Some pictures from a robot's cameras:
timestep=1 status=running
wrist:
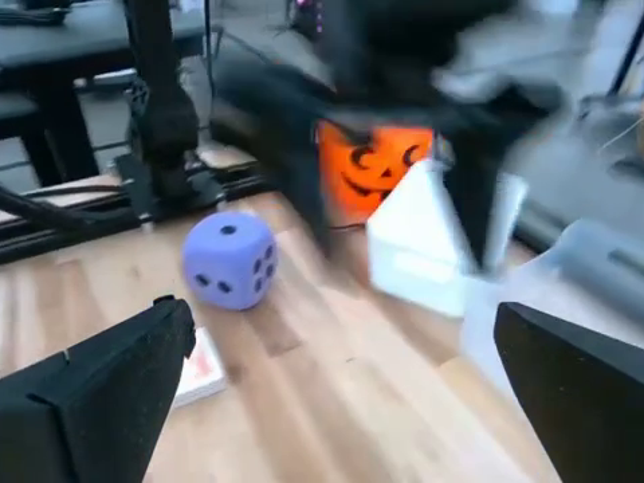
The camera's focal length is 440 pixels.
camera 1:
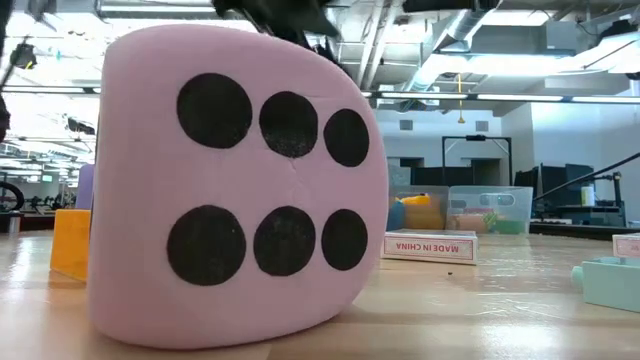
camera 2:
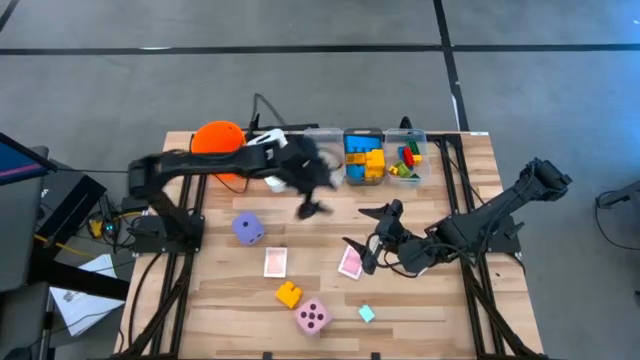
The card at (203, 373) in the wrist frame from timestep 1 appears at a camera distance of 38.8 cm.
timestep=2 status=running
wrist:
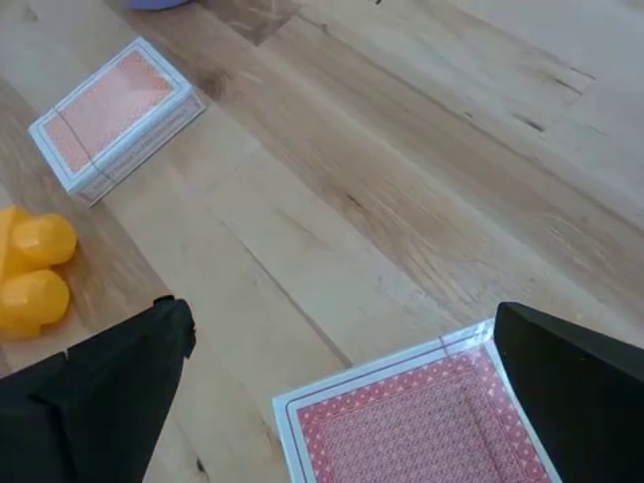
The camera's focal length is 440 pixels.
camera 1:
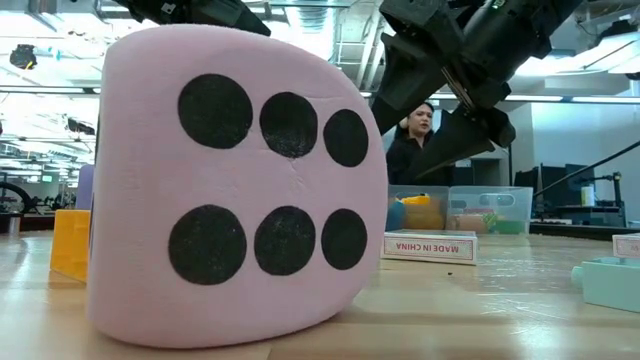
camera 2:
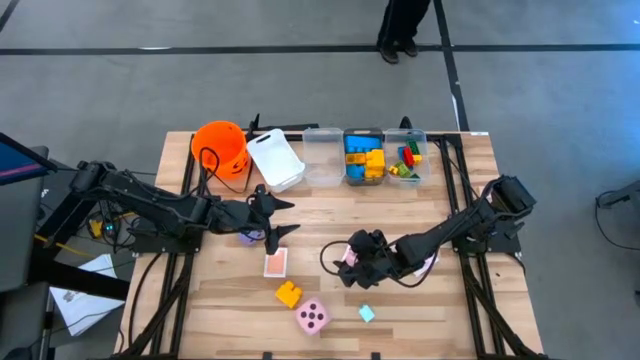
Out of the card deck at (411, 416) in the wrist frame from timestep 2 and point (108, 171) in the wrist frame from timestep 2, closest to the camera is the card deck at (411, 416) in the wrist frame from timestep 2.
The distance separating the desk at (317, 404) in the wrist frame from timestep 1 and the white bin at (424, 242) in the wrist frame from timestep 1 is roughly 18.9 cm.
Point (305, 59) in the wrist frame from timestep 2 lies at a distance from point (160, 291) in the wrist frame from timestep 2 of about 15.5 cm.
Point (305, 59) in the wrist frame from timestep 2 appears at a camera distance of 25.6 cm.
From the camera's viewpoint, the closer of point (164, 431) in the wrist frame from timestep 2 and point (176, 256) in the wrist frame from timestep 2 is point (164, 431) in the wrist frame from timestep 2.
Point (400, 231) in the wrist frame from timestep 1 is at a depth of 46.0 cm.
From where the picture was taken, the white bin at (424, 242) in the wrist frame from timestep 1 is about 44.6 cm away.
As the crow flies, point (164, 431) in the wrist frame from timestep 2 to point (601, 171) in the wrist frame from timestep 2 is 22.4 cm.
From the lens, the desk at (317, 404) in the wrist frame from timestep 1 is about 38.8 cm away.
